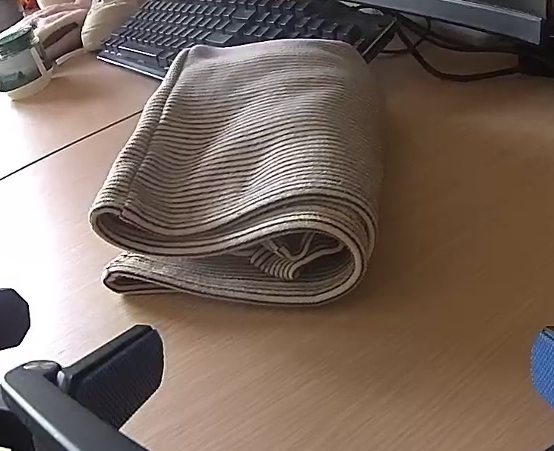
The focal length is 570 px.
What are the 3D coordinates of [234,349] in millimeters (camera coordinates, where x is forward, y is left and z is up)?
(251, 20, -56)

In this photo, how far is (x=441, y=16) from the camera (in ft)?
1.093

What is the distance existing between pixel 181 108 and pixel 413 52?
27.5 cm

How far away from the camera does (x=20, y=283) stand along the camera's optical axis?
33.0 cm

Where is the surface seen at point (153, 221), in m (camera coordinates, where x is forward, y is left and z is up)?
(0.240, 0.053, 0.001)

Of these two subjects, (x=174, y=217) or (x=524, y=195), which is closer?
(x=174, y=217)

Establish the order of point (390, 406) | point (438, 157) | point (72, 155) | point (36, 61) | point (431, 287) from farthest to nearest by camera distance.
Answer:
1. point (36, 61)
2. point (72, 155)
3. point (438, 157)
4. point (431, 287)
5. point (390, 406)

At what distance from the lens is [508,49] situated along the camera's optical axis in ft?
1.541

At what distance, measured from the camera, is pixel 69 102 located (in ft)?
1.955

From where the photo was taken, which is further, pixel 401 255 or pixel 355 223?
pixel 401 255

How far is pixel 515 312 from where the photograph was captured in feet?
0.765

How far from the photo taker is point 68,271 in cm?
33.0

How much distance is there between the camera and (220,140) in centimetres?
28.3

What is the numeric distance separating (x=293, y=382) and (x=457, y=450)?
0.242ft

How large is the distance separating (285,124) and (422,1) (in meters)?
0.152

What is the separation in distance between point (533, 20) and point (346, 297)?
182 millimetres

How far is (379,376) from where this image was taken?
0.725ft

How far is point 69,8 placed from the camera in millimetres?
851

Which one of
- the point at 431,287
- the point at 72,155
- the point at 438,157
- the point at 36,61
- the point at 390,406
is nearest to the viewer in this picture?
the point at 390,406

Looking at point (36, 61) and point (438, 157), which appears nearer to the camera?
point (438, 157)

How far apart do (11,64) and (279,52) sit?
495mm

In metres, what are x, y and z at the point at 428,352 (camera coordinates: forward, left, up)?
(0.226, -0.062, -0.053)

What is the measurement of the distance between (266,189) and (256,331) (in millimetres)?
69
